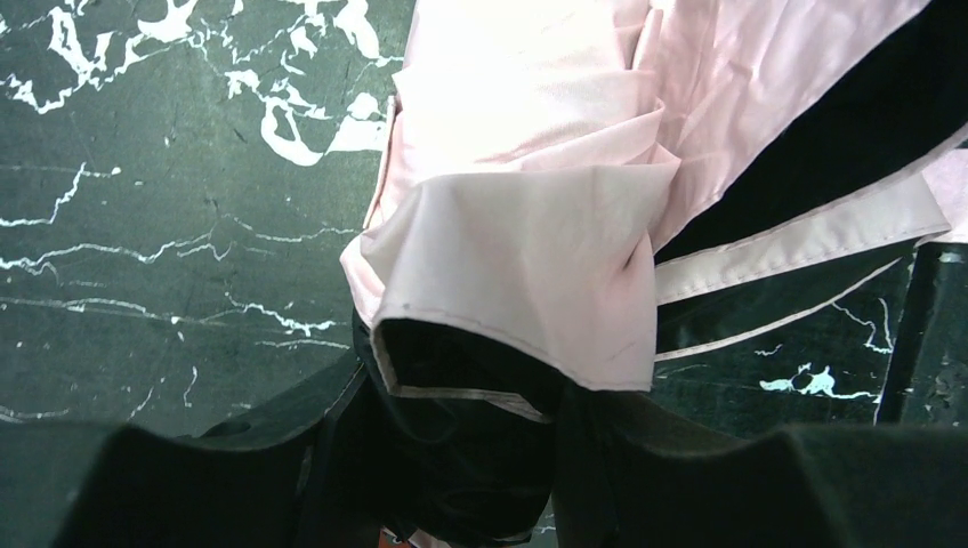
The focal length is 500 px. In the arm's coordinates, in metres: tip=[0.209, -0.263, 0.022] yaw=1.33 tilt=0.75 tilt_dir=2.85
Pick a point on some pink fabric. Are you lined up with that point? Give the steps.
Pink fabric: at (589, 111)
Where the gripper would land, going straight down: (467, 337)
Error right in the picture ≈ 0.022 m
Error up in the picture ≈ 0.057 m
Picture right, in the arm's axes = (cos(yaw), sin(yaw)) = (cos(1.33), sin(1.33)) = (0.238, 0.971)
Picture up, in the arm's axes = (-sin(yaw), cos(yaw)) = (-0.971, 0.238)
Move = error right × picture right + error up × picture up = 0.022 × (0.238, 0.971) + 0.057 × (-0.971, 0.238) = (-0.050, 0.035) m
Goal = tip + move = (0.209, -0.263) + (-0.050, 0.035) = (0.159, -0.228) m
Length of the move = √((-0.050)² + 0.035²) = 0.061 m
Lined up (within 0.02 m)? 0.061 ≥ 0.02, so no
